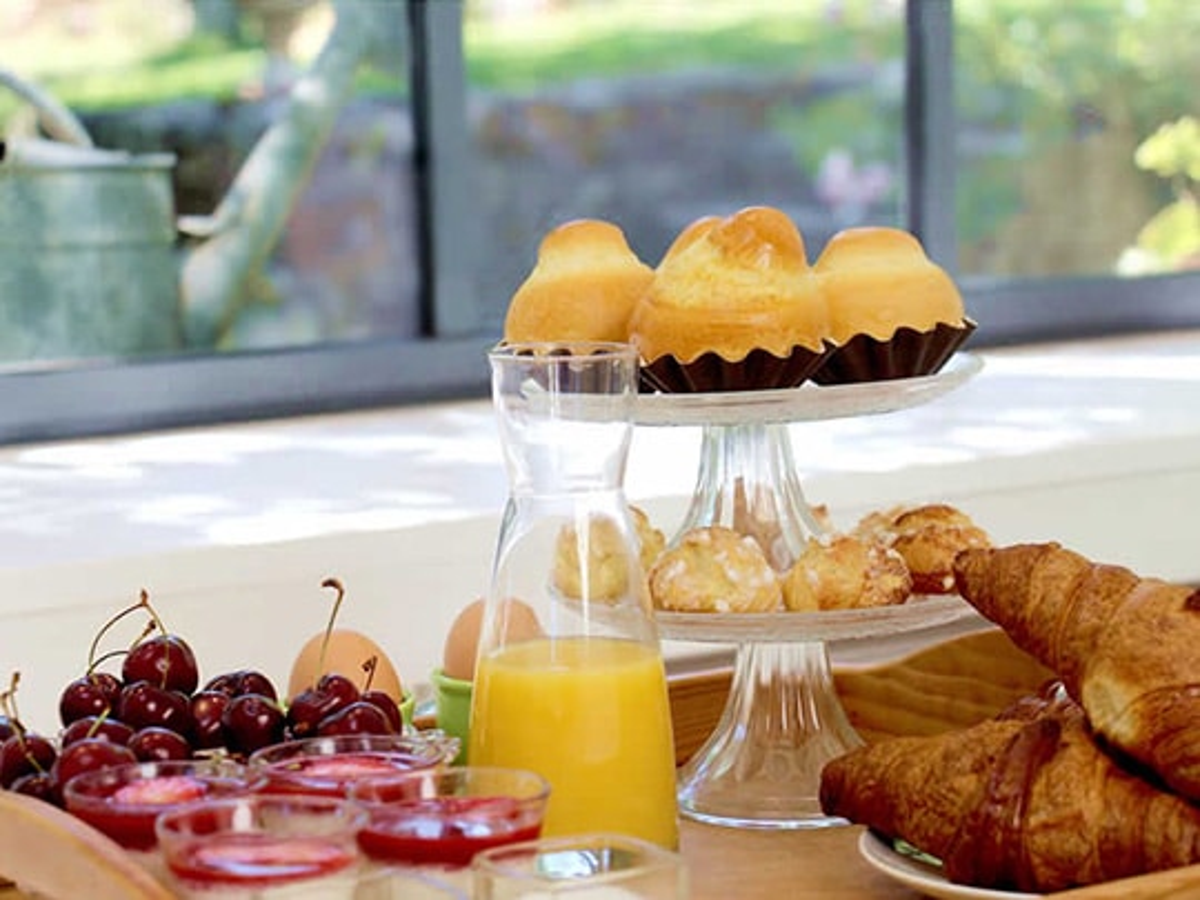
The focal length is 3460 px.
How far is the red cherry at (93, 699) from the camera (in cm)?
131.7
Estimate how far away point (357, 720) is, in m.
1.280
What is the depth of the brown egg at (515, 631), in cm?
144.3
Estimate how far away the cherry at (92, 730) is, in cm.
127.4
